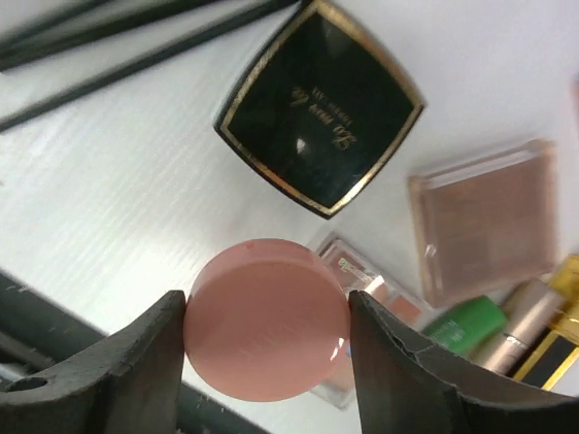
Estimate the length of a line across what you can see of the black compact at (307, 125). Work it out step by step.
Physical size ≈ 6.6 cm
Opposite edges: (264, 178), (377, 41)
Apparent size = √((377 − 264)² + (178 − 41)²) = 178 px
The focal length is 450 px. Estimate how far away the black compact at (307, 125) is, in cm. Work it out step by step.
Distance from the camera = focal length × physical size / apparent size = 450 × 6.6 / 178 = 16.7 cm
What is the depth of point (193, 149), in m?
0.18
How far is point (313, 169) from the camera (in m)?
0.18
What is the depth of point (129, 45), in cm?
16.8
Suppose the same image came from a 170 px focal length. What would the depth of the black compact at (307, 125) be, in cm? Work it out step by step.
Distance from the camera = focal length × physical size / apparent size = 170 × 6.6 / 178 = 6.3 cm
